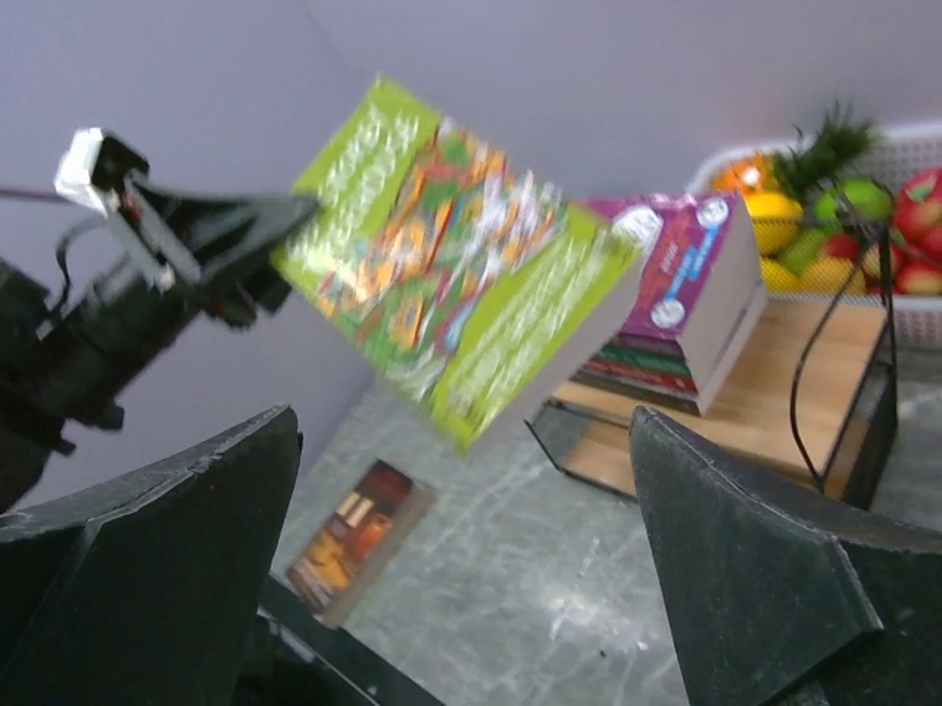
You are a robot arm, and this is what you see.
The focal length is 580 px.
How far ahead along the tool axis is the purple book at pixel [685, 227] from the TCP?
A: 0.186 metres
B: 0.279 metres
B
The purple book at pixel [685, 227], left or right of the fingertips, and how much?
A: right 0.160 metres
B: left 0.160 metres
A
After going 0.065 metres forward, am I still short of the green book at pixel [473, 283]?
A: No
B: Yes
B
